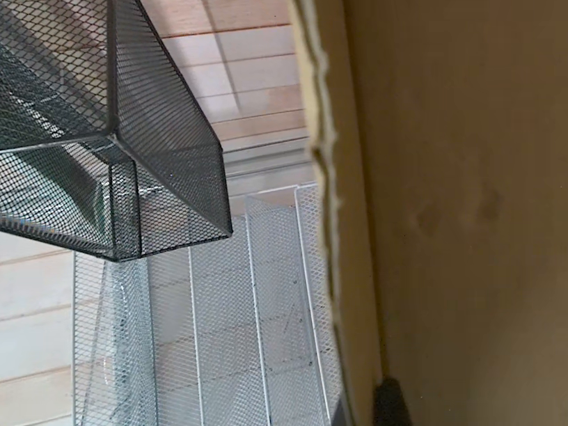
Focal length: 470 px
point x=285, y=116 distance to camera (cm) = 63.2
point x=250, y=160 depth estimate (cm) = 71.0
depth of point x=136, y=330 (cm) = 66.5
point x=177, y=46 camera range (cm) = 45.7
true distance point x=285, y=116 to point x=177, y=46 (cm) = 20.6
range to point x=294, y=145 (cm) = 70.1
